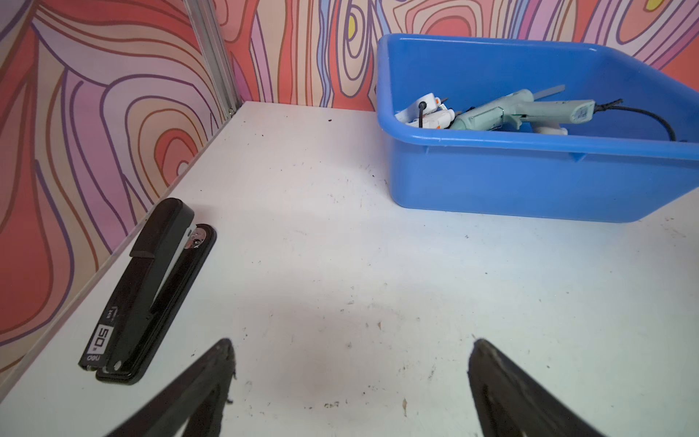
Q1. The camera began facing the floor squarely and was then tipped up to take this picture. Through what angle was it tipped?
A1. about 41 degrees

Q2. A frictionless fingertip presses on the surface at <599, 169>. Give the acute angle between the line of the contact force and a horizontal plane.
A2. about 11 degrees

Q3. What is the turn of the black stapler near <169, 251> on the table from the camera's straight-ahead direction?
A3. about 5 degrees

